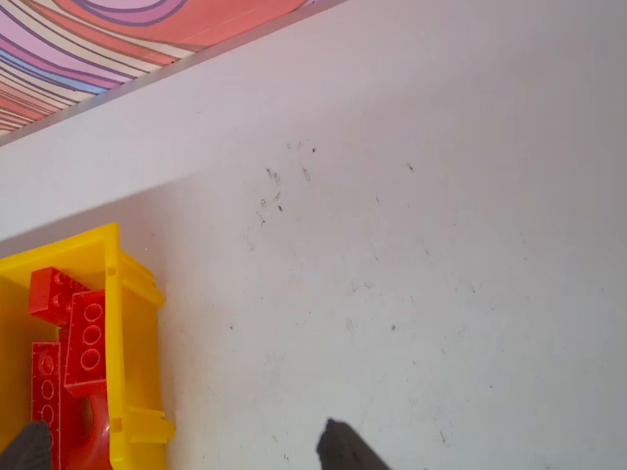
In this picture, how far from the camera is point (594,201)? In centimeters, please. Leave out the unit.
31.5

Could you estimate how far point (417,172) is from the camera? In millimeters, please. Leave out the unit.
338

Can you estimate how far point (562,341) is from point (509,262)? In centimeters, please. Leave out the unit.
4.7

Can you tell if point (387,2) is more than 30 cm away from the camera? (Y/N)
Y.

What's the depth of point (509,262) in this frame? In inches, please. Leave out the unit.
12.1

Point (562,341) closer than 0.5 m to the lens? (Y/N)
Y.

